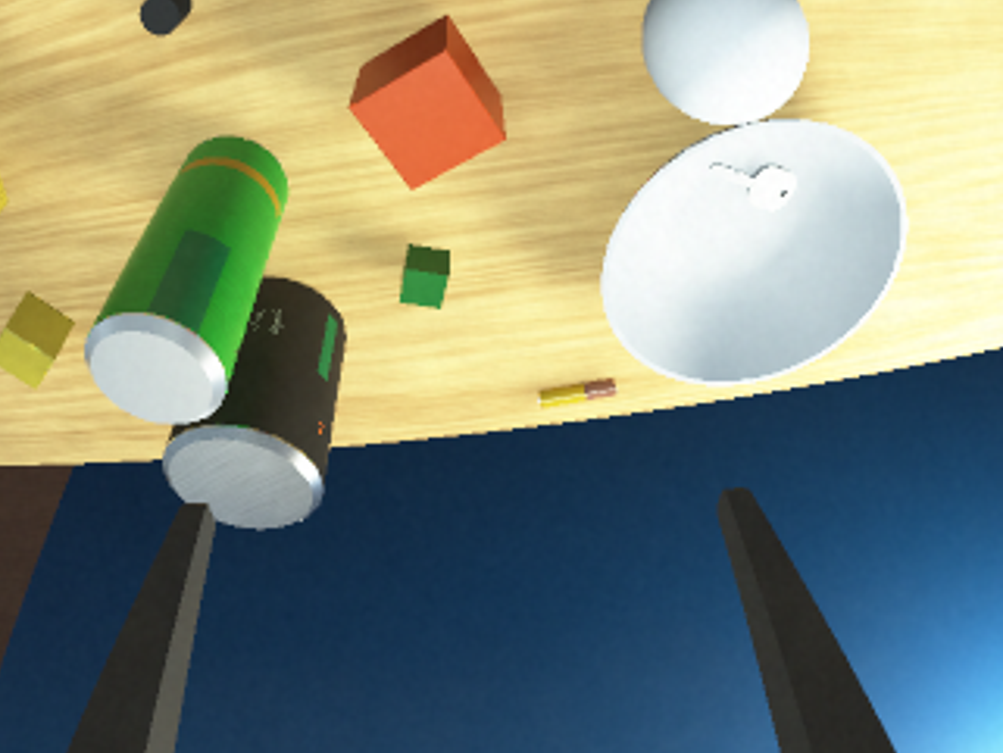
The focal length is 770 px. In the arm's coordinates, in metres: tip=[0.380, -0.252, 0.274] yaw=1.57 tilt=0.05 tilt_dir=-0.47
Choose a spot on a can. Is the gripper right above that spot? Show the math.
Can: at (189, 285)
Going straight down, the gripper lands at: (461, 25)
Offset right in the image ≈ -0.094 m
Offset up in the image ≈ -0.051 m
Image right, in the arm's axes = (cos(yaw), sin(yaw)) = (cos(1.57), sin(1.57)) = (0.001, 1.000)
Image up, in the arm's axes = (-sin(yaw), cos(yaw)) = (-1.000, 0.001)
Move = offset right × image right + offset up × image up = -0.094 × (0.001, 1.000) + (-0.051) × (-1.000, 0.001) = (0.051, -0.094) m
Goal = tip + move = (0.380, -0.252) + (0.051, -0.094) = (0.431, -0.346) m
Distance to move = √(0.051² + (-0.094)²) = 0.107 m
Lined up (within 0.02 m)? 0.107 ≥ 0.02, so no
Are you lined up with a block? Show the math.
Block: at (429, 104)
Going straight down, the gripper lands at: (461, 25)
Offset right in the image ≈ -0.012 m
Offset up in the image ≈ -0.017 m
Image right, in the arm's axes = (cos(yaw), sin(yaw)) = (cos(1.57), sin(1.57)) = (0.001, 1.000)
Image up, in the arm's axes = (-sin(yaw), cos(yaw)) = (-1.000, 0.001)
Move = offset right × image right + offset up × image up = -0.012 × (0.001, 1.000) + (-0.017) × (-1.000, 0.001) = (0.017, -0.012) m
Goal = tip + move = (0.380, -0.252) + (0.017, -0.012) = (0.397, -0.264) m
Distance to move = √(0.017² + (-0.012)²) = 0.021 m
Lined up (within 0.02 m)? 0.021 ≥ 0.02, so no
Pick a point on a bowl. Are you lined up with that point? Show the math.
Bowl: at (751, 264)
Going straight down, the gripper lands at: (461, 25)
Offset right in the image ≈ 0.150 m
Offset up in the image ≈ -0.123 m
Image right, in the arm's axes = (cos(yaw), sin(yaw)) = (cos(1.57), sin(1.57)) = (0.001, 1.000)
Image up, in the arm's axes = (-sin(yaw), cos(yaw)) = (-1.000, 0.001)
Move = offset right × image right + offset up × image up = 0.150 × (0.001, 1.000) + (-0.123) × (-1.000, 0.001) = (0.123, 0.150) m
Goal = tip + move = (0.380, -0.252) + (0.123, 0.150) = (0.503, -0.102) m
Distance to move = √(0.123² + 0.150²) = 0.194 m
Lined up (within 0.02 m)? 0.194 ≥ 0.02, so no
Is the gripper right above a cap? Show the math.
Cap: at (167, 10)
Going straight down, the gripper lands at: (461, 25)
Offset right in the image ≈ -0.120 m
Offset up in the image ≈ 0.018 m
Image right, in the arm's axes = (cos(yaw), sin(yaw)) = (cos(1.57), sin(1.57)) = (0.001, 1.000)
Image up, in the arm's axes = (-sin(yaw), cos(yaw)) = (-1.000, 0.001)
Move = offset right × image right + offset up × image up = -0.120 × (0.001, 1.000) + 0.018 × (-1.000, 0.001) = (-0.018, -0.120) m
Goal = tip + move = (0.380, -0.252) + (-0.018, -0.120) = (0.362, -0.372) m
Distance to move = √((-0.018)² + (-0.120)²) = 0.121 m
Lined up (within 0.02 m)? 0.121 ≥ 0.02, so no
